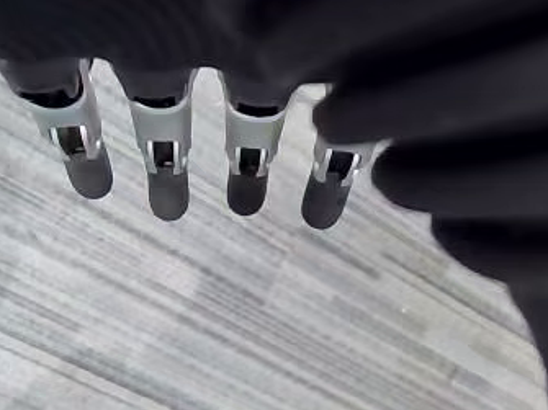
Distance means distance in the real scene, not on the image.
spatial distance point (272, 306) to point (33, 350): 30.5 cm
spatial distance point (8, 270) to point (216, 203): 27.0 cm
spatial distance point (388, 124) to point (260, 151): 8.6 cm
